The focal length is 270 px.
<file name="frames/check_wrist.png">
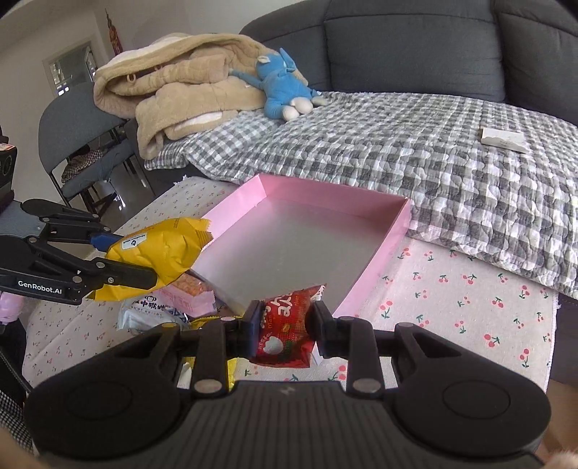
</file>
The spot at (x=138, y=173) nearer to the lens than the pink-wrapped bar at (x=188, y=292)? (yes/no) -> No.
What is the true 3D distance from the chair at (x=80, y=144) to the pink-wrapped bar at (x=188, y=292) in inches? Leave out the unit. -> 41.0
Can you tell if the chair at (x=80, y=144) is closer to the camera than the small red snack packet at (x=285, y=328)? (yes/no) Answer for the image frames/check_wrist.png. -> No.
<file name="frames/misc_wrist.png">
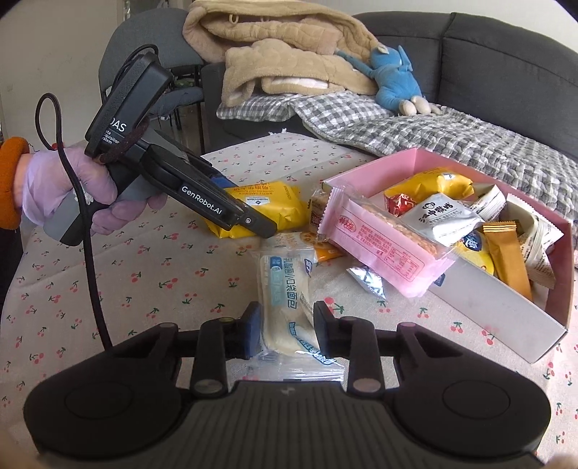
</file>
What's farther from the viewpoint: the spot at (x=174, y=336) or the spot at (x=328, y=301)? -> spot at (x=328, y=301)
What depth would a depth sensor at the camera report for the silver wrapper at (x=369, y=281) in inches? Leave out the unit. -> 7.3
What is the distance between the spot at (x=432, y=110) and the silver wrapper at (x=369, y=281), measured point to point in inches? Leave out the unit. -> 26.0
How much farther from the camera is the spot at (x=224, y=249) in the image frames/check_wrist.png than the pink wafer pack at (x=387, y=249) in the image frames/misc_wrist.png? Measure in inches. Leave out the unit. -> 8.0
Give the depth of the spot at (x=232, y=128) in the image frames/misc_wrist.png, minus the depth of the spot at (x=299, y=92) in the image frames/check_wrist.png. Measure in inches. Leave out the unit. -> 6.4
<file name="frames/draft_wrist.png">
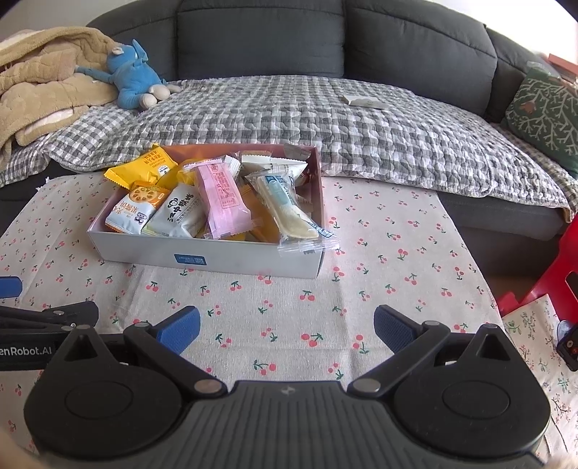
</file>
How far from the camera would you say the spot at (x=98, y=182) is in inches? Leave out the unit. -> 15.4
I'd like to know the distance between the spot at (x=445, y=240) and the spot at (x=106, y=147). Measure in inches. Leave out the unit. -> 23.9
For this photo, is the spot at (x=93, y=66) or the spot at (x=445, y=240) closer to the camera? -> spot at (x=445, y=240)
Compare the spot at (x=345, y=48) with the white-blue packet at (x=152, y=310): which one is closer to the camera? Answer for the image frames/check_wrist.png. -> white-blue packet at (x=152, y=310)
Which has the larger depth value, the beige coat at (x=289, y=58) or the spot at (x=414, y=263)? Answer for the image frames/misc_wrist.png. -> beige coat at (x=289, y=58)
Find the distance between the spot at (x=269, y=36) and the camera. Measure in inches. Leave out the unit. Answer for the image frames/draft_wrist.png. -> 25.7
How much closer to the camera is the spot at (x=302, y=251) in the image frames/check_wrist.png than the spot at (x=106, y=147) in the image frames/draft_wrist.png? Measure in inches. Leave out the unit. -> 3.6
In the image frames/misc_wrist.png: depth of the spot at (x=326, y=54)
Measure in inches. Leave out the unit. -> 29.3
